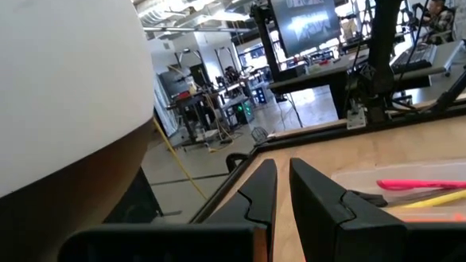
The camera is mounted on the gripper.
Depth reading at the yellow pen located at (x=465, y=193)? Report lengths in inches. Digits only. 14.4
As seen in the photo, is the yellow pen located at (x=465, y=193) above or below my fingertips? below
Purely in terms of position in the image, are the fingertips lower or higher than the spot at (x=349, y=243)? higher
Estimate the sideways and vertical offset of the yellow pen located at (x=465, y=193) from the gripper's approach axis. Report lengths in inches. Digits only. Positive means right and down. (+11.4, +6.6)
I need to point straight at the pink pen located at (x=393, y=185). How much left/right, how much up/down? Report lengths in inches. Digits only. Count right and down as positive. (+8.6, +7.5)
